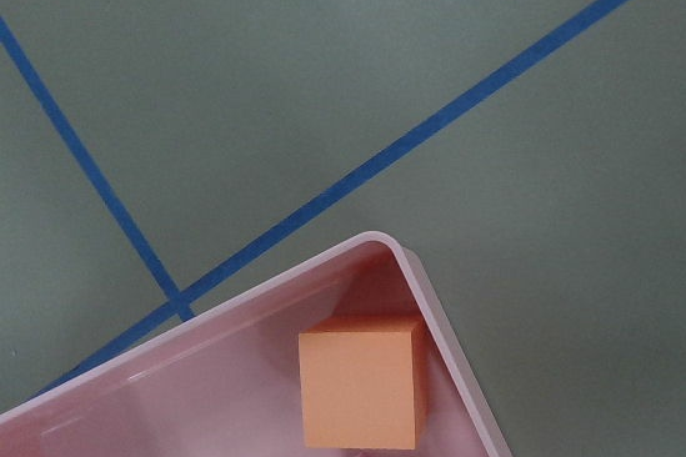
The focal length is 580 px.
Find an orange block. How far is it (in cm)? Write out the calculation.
Pixel: (362, 362)
Edges: (301, 384), (423, 381)
Span in the image = √((423 − 301)² + (384 − 381)²) = 122 px
Physical span ≈ 6.6 cm
Depth = focal length × physical span / span in the image = 580 × 6.6 / 122 = 31.4 cm
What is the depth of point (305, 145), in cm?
35.9
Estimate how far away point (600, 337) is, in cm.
34.2
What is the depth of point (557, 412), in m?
0.35
